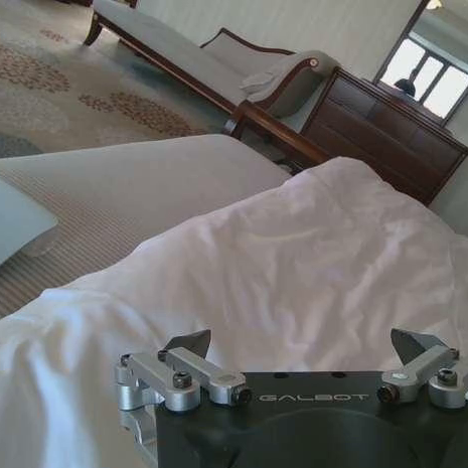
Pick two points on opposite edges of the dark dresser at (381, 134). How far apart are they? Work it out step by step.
Real size ≈ 110.7 cm
Edges: (318, 101), (453, 172)
Apparent size = sqrt((453 - 318)^2 + (172 - 101)^2) = 153 px
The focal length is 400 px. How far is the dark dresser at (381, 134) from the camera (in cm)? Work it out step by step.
Depth = focal length * real size / apparent size = 400 * 110.7 / 153 = 289.4 cm
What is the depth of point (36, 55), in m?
2.449
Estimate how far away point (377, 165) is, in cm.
295.6
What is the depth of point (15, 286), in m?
0.556
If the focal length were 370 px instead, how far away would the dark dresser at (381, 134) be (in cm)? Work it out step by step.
Depth = focal length * real size / apparent size = 370 * 110.7 / 153 = 267.7 cm
